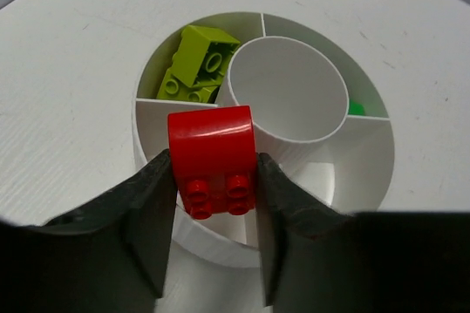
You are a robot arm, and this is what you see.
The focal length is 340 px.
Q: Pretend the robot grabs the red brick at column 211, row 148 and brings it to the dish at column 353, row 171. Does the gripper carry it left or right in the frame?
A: right
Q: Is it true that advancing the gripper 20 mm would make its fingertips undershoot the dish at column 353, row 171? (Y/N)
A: Y
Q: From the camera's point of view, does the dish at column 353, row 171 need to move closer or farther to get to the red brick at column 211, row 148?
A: closer
